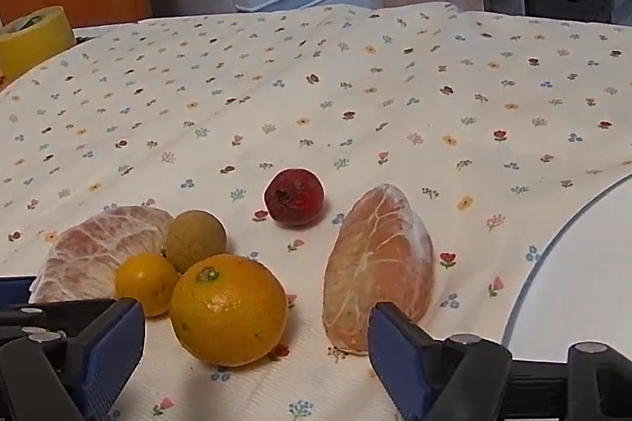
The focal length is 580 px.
need width of the orange at pixel (x=231, y=306)
[centimetres] A rough figure will do. Answer in JSON. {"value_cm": 4}
Exceeds 6.1 centimeters in width: the red fruit at pixel (x=296, y=193)? Answer in JSON. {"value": false}
Estimate how far from the lens the peeled segment at pixel (x=383, y=249) is. [centimetres] A rough figure will do. Answer in JSON. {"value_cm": 20}
